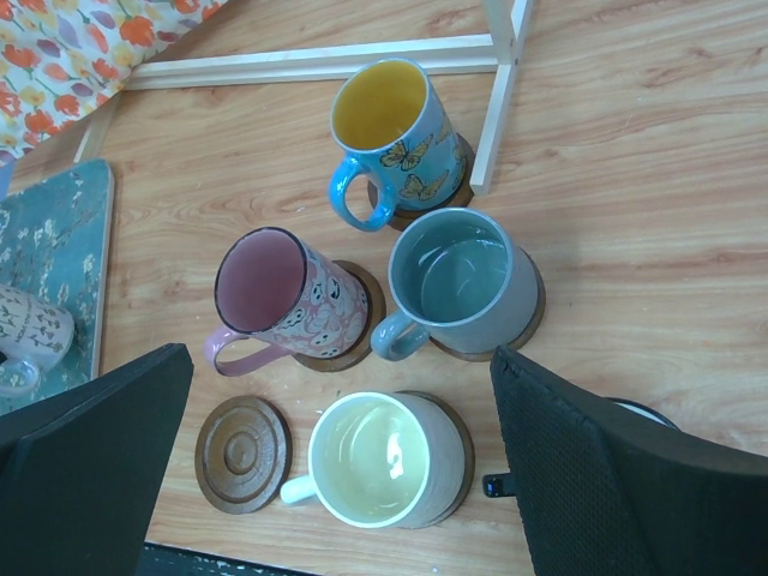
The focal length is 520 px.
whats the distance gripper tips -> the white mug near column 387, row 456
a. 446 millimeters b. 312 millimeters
b.

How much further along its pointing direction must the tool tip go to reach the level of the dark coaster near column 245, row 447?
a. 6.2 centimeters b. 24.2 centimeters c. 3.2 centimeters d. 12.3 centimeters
d.

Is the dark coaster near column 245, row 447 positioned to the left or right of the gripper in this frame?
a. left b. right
a.

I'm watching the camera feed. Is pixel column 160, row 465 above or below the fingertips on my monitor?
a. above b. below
b.

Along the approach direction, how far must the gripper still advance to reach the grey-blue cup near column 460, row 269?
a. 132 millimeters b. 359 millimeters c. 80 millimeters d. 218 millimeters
d.

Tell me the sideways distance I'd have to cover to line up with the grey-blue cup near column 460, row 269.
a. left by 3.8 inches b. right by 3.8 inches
b.

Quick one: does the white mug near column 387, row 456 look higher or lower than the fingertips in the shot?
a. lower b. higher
a.

